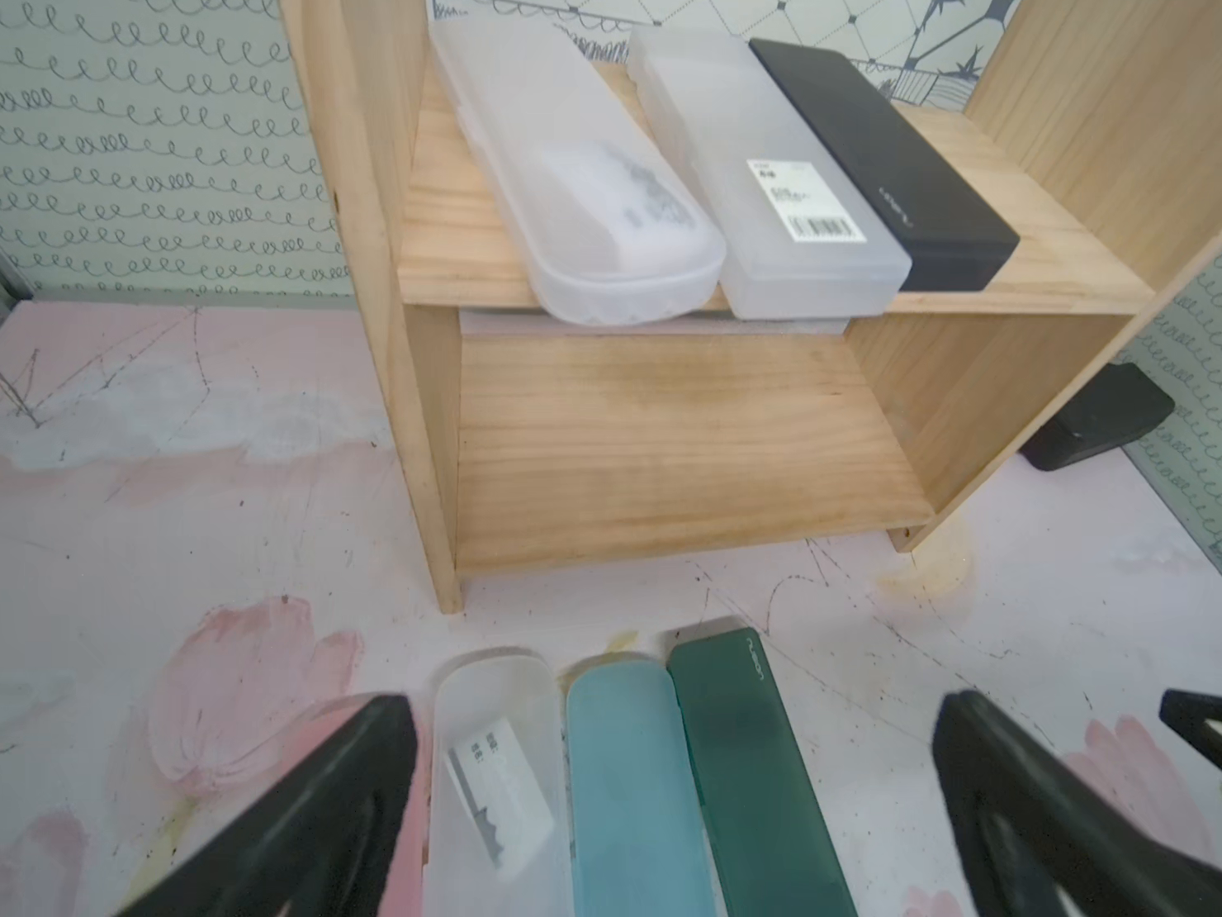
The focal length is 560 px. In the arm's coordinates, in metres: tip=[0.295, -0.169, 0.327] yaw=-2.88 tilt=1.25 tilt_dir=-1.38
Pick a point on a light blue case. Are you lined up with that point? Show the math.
Light blue case: pixel (644, 866)
Spot straight below the gripper: (575, 908)
Error right in the image: about 0.037 m
Error up in the image: about 0.017 m
Image right, in the arm's axes = (cos(yaw), sin(yaw)) = (cos(-2.88), sin(-2.88)) = (-0.966, -0.259)
Image up, in the arm's axes = (-sin(yaw), cos(yaw)) = (0.259, -0.966)
Move = error right * image right + error up * image up = 0.037 * (-0.966, -0.259) + 0.017 * (0.259, -0.966) = (-0.031, -0.026) m
Goal = tip + move = (0.295, -0.169) + (-0.031, -0.026) = (0.264, -0.195) m
Distance to move = sqrt((-0.031)^2 + (-0.026)^2) = 0.040 m
Lined up (within 0.02 m)? 0.040 >= 0.02, so no
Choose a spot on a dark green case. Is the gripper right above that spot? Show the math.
Dark green case: pixel (781, 876)
Spot straight below the gripper: (575, 908)
Error right in the image: about 0.116 m
Error up in the image: about 0.013 m
Image right, in the arm's axes = (cos(yaw), sin(yaw)) = (cos(-2.88), sin(-2.88)) = (-0.966, -0.259)
Image up, in the arm's axes = (-sin(yaw), cos(yaw)) = (0.259, -0.966)
Move = error right * image right + error up * image up = 0.116 * (-0.966, -0.259) + 0.013 * (0.259, -0.966) = (-0.109, -0.043) m
Goal = tip + move = (0.295, -0.169) + (-0.109, -0.043) = (0.186, -0.212) m
Distance to move = sqrt((-0.109)^2 + (-0.043)^2) = 0.117 m
Lined up (within 0.02 m)? 0.117 >= 0.02, so no
